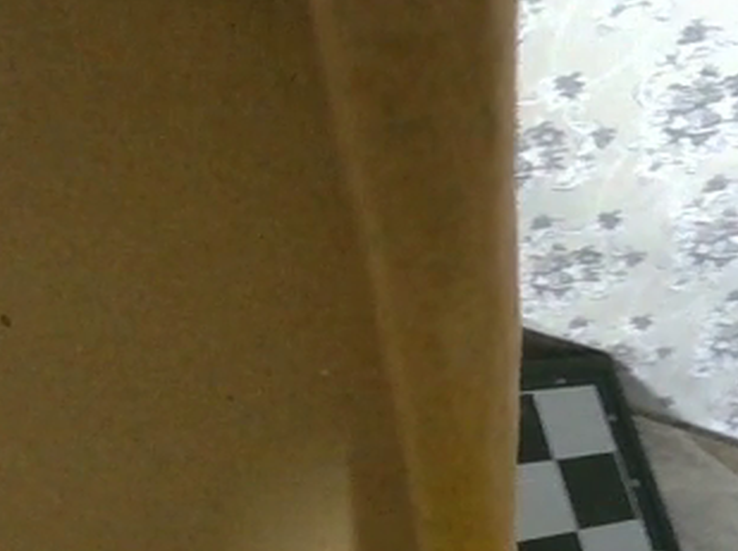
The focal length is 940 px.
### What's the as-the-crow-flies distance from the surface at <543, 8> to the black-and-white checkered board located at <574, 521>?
The distance from the surface at <543, 8> to the black-and-white checkered board located at <574, 521> is 259 millimeters.

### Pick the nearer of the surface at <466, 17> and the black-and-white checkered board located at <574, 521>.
Between the surface at <466, 17> and the black-and-white checkered board located at <574, 521>, the lens is nearest to the surface at <466, 17>.

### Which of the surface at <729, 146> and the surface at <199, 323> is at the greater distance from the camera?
Of the pair the surface at <729, 146> and the surface at <199, 323>, the one farther out is the surface at <729, 146>.

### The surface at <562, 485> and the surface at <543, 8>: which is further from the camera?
As for the surface at <562, 485> and the surface at <543, 8>, the farther away is the surface at <562, 485>.

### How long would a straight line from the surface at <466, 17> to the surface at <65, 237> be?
The surface at <466, 17> and the surface at <65, 237> are 46 millimeters apart.

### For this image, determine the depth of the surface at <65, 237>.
The surface at <65, 237> lies at roughly 79 millimeters from the camera.

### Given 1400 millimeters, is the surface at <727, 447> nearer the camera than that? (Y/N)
Y.

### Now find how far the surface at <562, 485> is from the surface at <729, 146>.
The direct distance between the surface at <729, 146> and the surface at <562, 485> works out to 195 millimeters.

